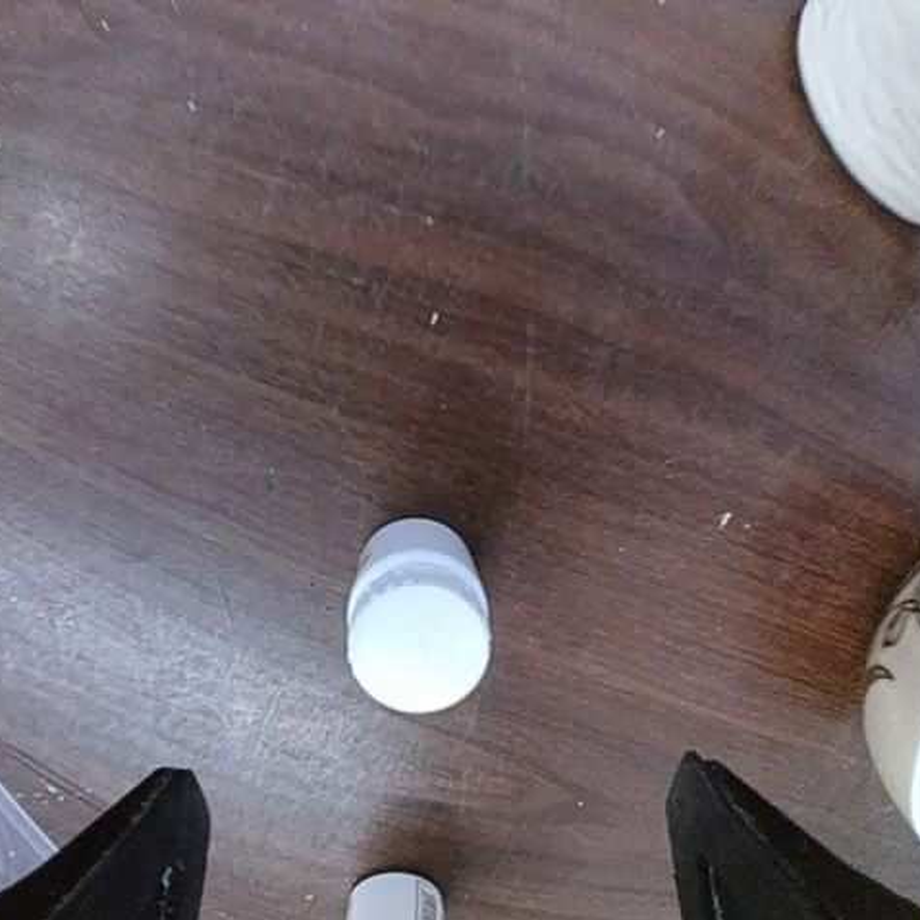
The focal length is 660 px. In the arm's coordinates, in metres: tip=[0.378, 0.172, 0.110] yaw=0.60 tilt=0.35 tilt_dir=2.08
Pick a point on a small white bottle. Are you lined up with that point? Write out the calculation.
Small white bottle: pixel (415, 612)
Spot straight below the gripper: (431, 707)
Error right in the picture ≈ -0.003 m
Error up in the picture ≈ 0.021 m
Picture right, in the arm's axes = (cos(yaw), sin(yaw)) = (cos(0.60), sin(0.60)) = (0.825, 0.565)
Picture up, in the arm's axes = (-sin(yaw), cos(yaw)) = (-0.565, 0.825)
Move = error right × picture right + error up × picture up = -0.003 × (0.825, 0.565) + 0.021 × (-0.565, 0.825) = (-0.014, 0.016) m
New position = tip + move = (0.378, 0.172) + (-0.014, 0.016) = (0.364, 0.188) m
Length of the move = √((-0.014)² + 0.016²) = 0.021 m
Lined up (within 0.02 m)? 0.021 ≥ 0.02, so no
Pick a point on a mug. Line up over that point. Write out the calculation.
Mug: pixel (917, 85)
Spot straight below the gripper: (431, 707)
Error right in the picture ≈ 0.137 m
Error up in the picture ≈ 0.153 m
Picture right, in the arm's axes = (cos(yaw), sin(yaw)) = (cos(0.60), sin(0.60)) = (0.825, 0.565)
Picture up, in the arm's axes = (-sin(yaw), cos(yaw)) = (-0.565, 0.825)
Move = error right × picture right + error up × picture up = 0.137 × (0.825, 0.565) + 0.153 × (-0.565, 0.825) = (0.027, 0.204) m
New position = tip + move = (0.378, 0.172) + (0.027, 0.204) = (0.405, 0.376) m
Length of the move = √(0.027² + 0.204²) = 0.206 m
Lined up to begin with (within 0.02 m)? 0.206 ≥ 0.02, so no
